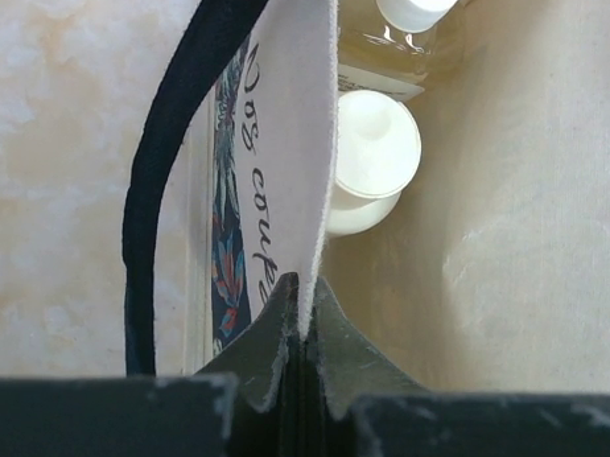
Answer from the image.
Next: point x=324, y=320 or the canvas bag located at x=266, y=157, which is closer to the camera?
Point x=324, y=320 is nearer the lens.

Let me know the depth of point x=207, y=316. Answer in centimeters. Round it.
About 32 centimeters from the camera.

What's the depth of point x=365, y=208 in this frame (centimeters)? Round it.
I'd estimate 22 centimeters.

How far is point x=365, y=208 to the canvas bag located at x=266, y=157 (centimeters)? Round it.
Straight line: 8 centimeters.

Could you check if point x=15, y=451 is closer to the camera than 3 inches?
Yes

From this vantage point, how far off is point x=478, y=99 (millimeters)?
Maybe 229 millimeters.

